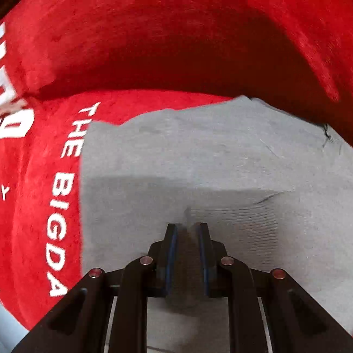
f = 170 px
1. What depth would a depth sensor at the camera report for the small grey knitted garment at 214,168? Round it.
16 centimeters.
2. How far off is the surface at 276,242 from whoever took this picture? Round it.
13 centimeters.
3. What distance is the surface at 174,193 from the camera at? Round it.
16 centimeters.
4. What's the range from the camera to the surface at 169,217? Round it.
15 centimeters.
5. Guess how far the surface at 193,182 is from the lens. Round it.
16 centimeters.
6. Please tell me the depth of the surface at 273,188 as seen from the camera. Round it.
16 centimeters.
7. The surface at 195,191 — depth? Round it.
16 centimeters.
